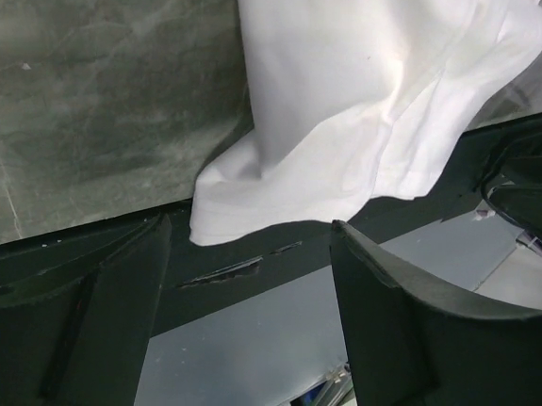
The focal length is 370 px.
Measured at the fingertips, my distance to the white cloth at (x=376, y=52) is 0.108m.
